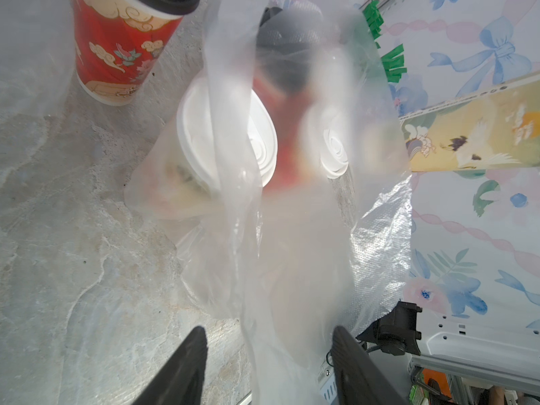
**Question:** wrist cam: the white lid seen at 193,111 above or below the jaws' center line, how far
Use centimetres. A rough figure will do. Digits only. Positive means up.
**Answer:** 7

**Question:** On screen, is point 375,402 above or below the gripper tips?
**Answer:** below

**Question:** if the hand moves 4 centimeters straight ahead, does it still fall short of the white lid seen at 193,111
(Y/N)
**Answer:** Y

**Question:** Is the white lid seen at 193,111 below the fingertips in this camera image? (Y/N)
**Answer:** N

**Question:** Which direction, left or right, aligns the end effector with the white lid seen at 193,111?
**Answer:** left

